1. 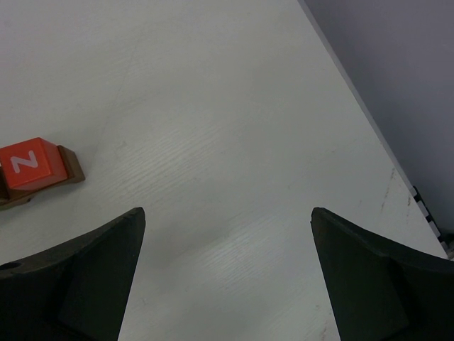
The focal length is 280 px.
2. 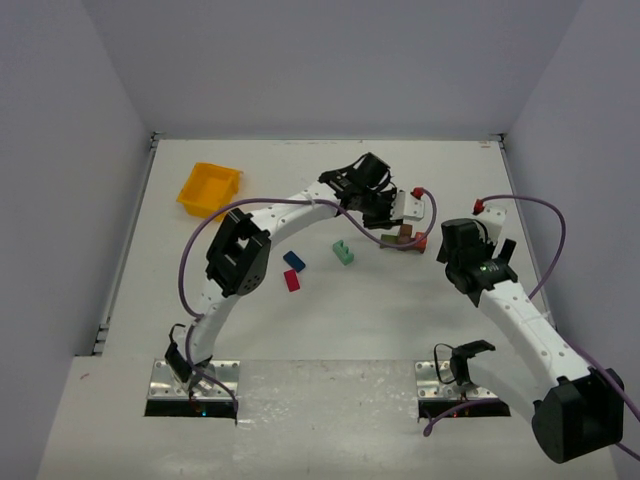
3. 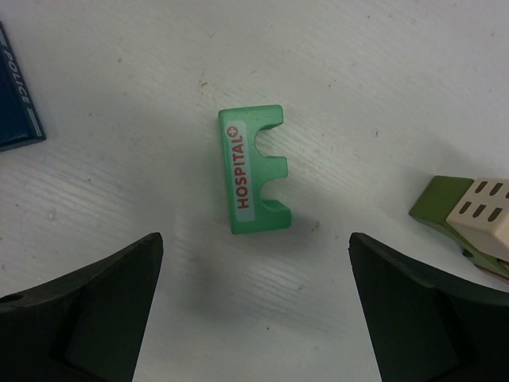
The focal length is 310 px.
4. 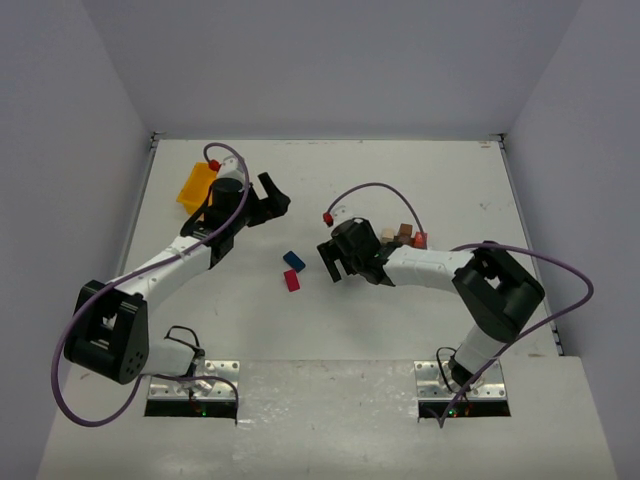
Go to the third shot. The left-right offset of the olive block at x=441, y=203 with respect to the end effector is 3.9 in right.
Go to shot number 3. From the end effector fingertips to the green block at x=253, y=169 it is 1.2 in.
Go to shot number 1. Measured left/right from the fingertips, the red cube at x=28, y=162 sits 5.5 in left.
